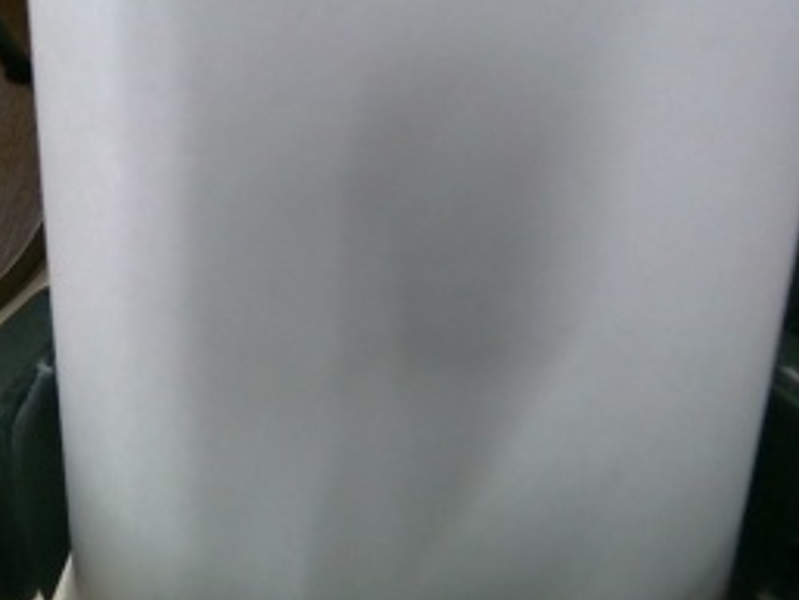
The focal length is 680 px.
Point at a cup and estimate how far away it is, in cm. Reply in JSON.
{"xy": [424, 265], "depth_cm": 5.0}
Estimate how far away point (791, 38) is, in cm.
4.8
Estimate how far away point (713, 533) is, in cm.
6.1
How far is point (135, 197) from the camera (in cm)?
5.1
